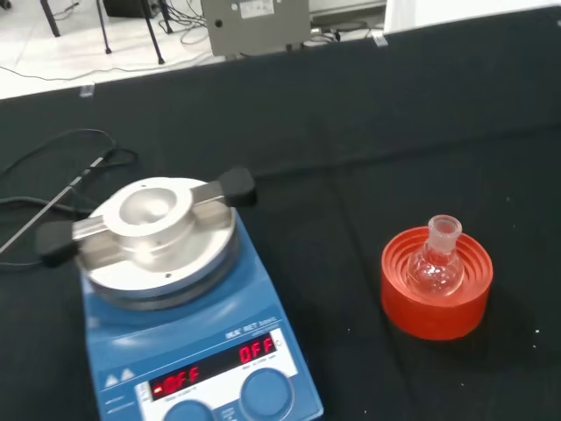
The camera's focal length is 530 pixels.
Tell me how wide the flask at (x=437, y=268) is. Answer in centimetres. 4.3 centimetres
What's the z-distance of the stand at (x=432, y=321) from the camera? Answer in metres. 0.459 metres
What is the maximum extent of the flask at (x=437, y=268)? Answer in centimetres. 7.1 centimetres
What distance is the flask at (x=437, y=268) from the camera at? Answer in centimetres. 46.4 centimetres
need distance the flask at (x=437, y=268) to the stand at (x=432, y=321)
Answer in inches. 1.8 inches
